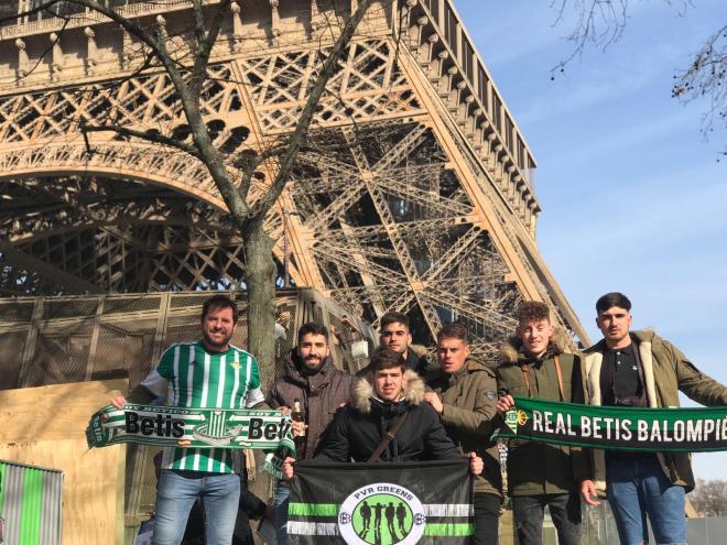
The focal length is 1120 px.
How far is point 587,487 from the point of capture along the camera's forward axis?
6.67 metres

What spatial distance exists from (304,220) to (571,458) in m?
21.8

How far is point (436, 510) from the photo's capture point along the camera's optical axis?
650 centimetres

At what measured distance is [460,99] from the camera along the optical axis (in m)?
39.4

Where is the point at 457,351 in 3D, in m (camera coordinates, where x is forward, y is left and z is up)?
(7.02, -0.59, -0.50)

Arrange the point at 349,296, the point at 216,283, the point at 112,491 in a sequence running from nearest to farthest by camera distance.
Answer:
the point at 112,491 → the point at 349,296 → the point at 216,283

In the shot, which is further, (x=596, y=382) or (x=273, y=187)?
(x=273, y=187)

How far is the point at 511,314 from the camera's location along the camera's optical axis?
27.3m

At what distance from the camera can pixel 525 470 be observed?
268 inches

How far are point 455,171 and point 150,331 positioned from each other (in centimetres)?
1376

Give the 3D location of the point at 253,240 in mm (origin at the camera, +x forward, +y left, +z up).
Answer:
(10250, 1005, 293)

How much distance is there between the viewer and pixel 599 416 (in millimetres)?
6770

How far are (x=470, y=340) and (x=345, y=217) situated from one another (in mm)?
4585

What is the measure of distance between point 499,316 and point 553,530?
15420 millimetres

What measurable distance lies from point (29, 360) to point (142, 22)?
21.9 metres

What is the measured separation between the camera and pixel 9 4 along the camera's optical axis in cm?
4075

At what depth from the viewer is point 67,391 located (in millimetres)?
10359

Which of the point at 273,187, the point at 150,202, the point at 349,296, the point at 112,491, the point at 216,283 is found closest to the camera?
the point at 112,491

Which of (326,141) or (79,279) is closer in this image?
(326,141)

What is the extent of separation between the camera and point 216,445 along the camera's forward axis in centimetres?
655

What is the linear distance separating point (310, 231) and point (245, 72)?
6.01m

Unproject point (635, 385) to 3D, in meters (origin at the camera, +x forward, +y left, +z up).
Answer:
(6.84, -1.66, -0.69)

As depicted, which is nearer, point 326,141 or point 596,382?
point 596,382
